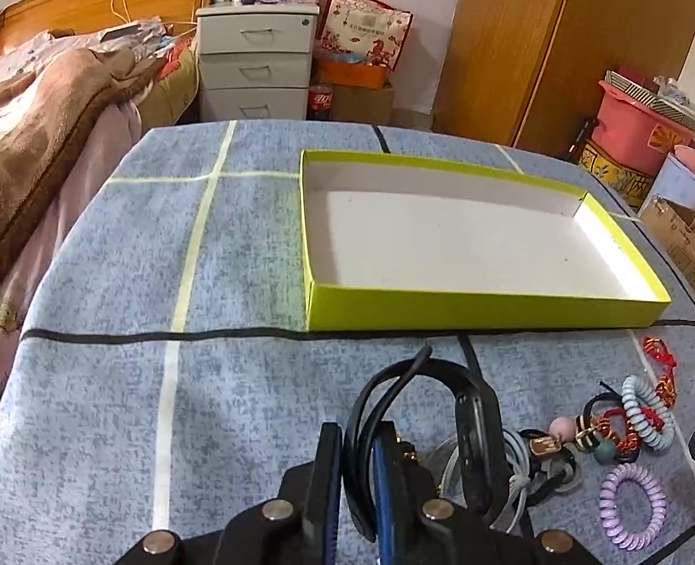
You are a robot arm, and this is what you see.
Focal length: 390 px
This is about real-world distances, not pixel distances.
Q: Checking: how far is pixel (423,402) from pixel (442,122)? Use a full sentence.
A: The actual distance between pixel (423,402) and pixel (442,122) is close to 1.707 metres.
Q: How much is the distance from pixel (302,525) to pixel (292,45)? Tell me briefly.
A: Between pixel (302,525) and pixel (292,45), the distance is 1.344 metres.
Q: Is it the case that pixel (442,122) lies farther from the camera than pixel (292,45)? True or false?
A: true
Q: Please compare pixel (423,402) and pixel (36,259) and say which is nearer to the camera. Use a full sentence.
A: Between pixel (423,402) and pixel (36,259), the lens is nearest to pixel (423,402).
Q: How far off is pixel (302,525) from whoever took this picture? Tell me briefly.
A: The camera's distance to pixel (302,525) comes out to 0.071 metres.
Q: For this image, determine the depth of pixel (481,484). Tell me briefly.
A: Measured from the camera, pixel (481,484) is 0.107 metres away.
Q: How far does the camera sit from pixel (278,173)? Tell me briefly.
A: The photo places pixel (278,173) at a depth of 0.315 metres.
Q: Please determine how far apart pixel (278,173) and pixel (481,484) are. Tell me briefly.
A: From pixel (278,173) to pixel (481,484) it is 0.279 metres.
